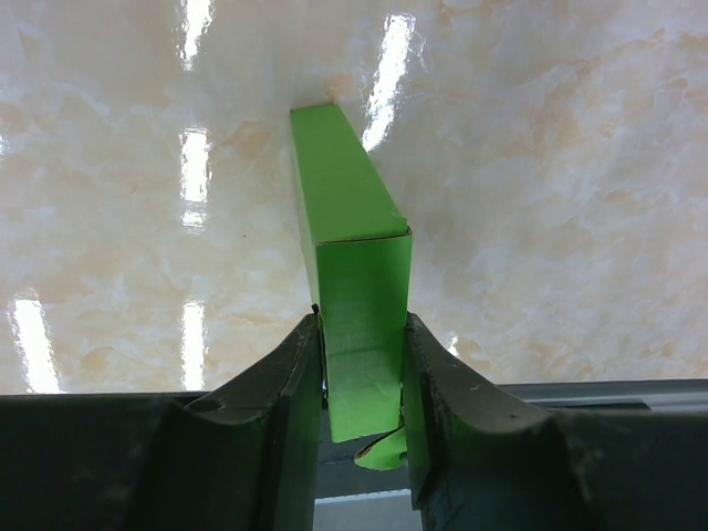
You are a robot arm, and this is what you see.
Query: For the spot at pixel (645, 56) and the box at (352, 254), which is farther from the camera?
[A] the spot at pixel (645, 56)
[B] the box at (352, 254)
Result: A
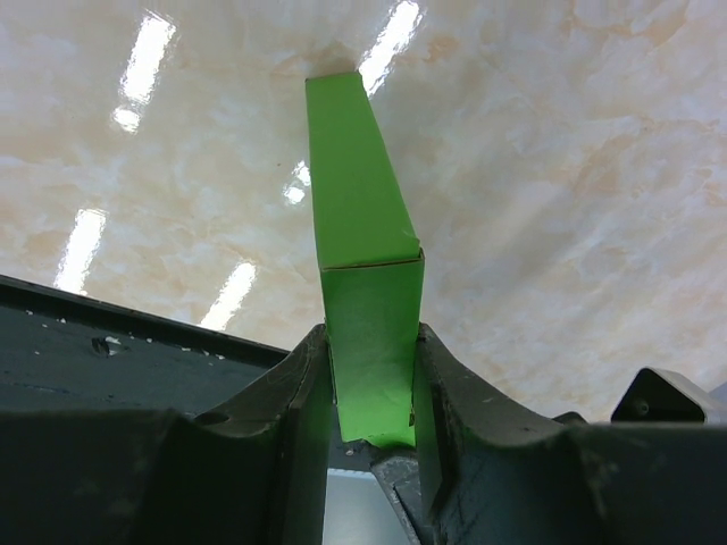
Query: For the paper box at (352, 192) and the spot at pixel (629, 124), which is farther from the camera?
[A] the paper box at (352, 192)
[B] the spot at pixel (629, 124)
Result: B
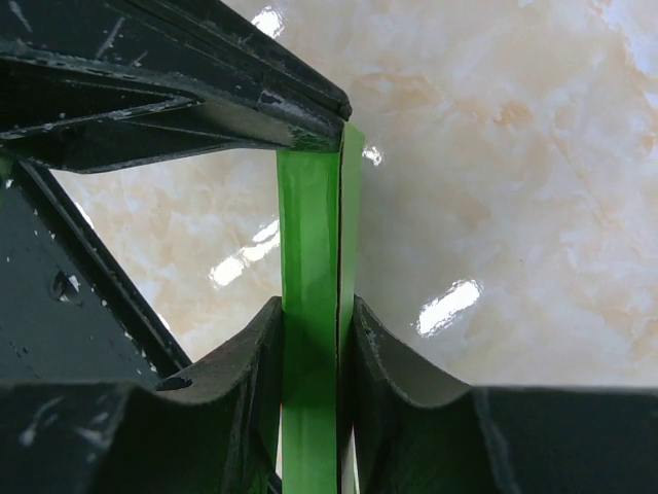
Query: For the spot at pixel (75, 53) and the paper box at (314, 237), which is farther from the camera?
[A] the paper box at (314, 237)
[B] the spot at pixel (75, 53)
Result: A
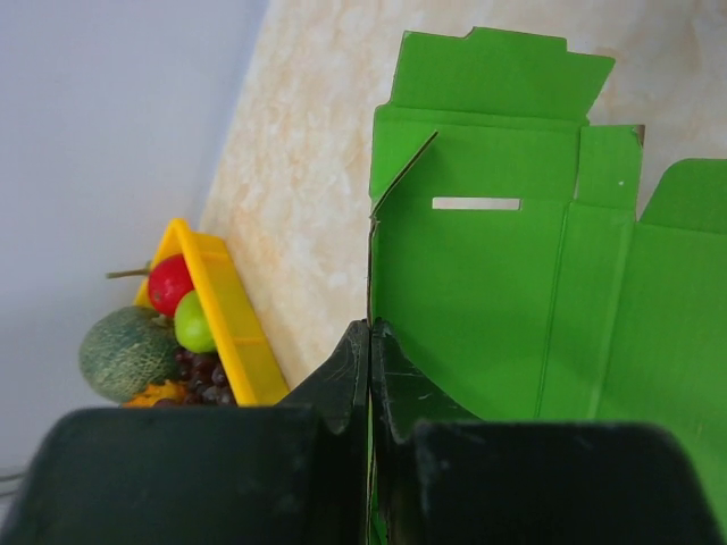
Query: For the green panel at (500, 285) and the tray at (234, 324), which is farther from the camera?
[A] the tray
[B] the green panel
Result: A
